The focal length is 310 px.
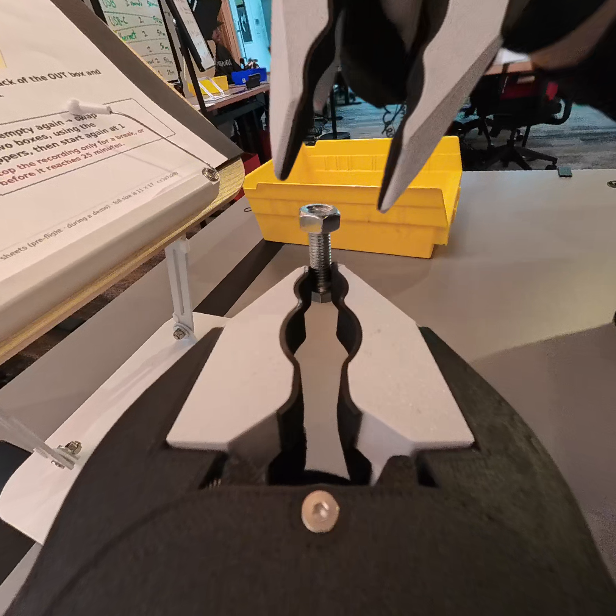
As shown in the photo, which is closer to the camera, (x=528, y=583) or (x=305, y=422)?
(x=528, y=583)

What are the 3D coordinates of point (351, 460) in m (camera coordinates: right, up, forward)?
(0.034, -0.113, 0.229)

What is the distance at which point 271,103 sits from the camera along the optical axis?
108 mm

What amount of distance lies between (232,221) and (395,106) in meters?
4.095

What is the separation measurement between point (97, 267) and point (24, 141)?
92 mm

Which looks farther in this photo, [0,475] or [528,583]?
[0,475]

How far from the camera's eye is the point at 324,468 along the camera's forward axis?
0.753 feet

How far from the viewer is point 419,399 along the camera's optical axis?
72mm

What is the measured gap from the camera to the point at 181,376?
0.081m

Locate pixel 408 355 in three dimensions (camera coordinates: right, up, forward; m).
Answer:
(0.028, -0.013, 0.083)

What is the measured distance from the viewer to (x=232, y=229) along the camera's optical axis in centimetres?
56.7

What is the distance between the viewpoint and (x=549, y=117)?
1771 millimetres

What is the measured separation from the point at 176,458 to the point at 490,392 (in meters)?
0.071

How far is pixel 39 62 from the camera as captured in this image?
8.09 inches

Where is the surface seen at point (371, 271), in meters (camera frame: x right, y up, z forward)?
(0.087, 0.049, 0.402)

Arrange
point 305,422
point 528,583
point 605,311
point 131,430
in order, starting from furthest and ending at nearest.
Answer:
point 605,311
point 305,422
point 131,430
point 528,583

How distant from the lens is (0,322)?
0.131 m

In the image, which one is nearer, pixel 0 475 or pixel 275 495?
pixel 275 495

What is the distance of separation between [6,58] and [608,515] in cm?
46.4

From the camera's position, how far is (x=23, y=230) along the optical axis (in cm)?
15.8

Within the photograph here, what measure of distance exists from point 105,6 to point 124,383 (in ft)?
3.632

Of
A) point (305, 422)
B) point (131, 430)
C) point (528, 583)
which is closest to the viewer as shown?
point (528, 583)

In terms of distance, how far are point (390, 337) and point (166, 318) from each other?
0.366m
